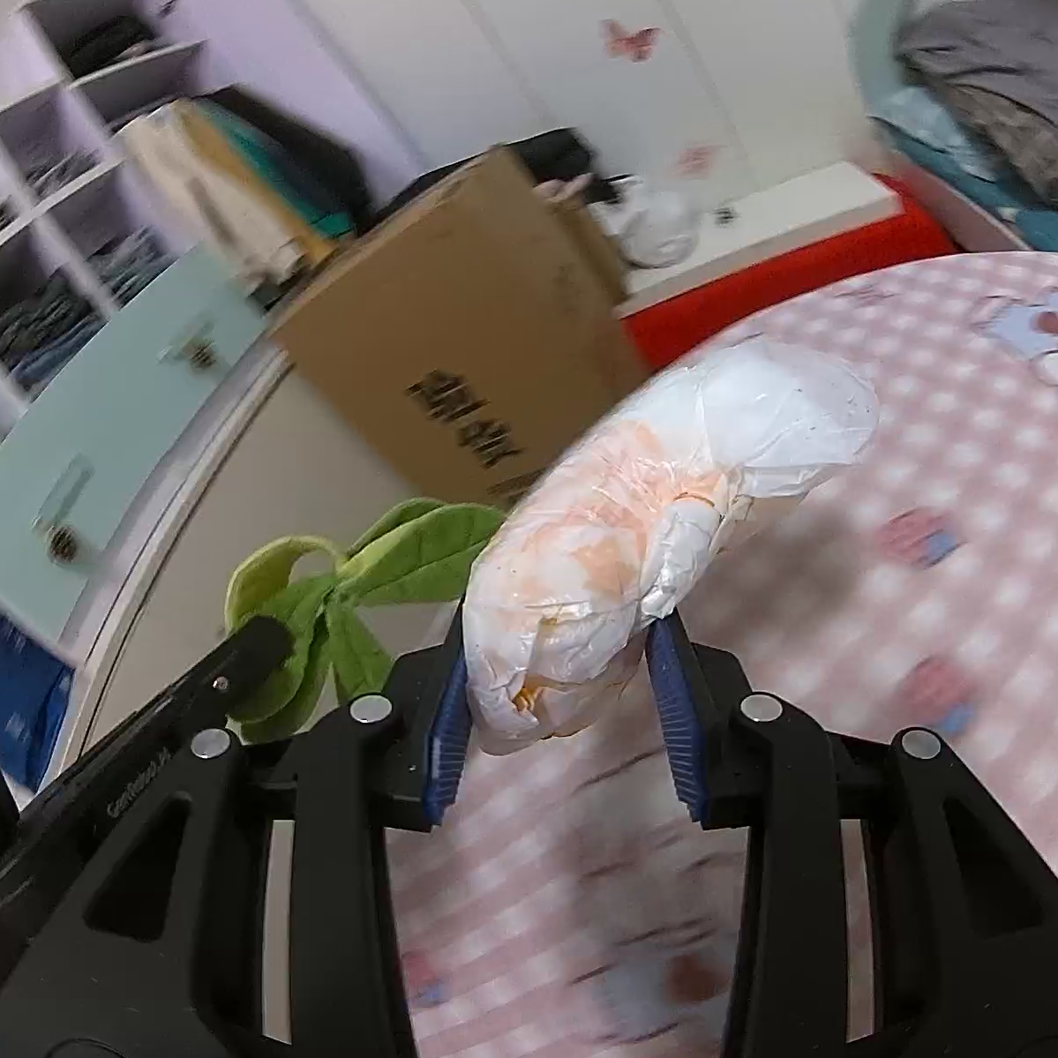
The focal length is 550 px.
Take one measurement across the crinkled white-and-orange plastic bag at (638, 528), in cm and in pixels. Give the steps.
True span ~ 3.9 cm
Edge pixels: (564, 454), (694, 585)
Span in pixels = sqrt((694 - 564)**2 + (585 - 454)**2) = 185 px
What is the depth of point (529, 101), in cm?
109.7
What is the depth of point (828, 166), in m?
1.105
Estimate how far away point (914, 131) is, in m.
0.852
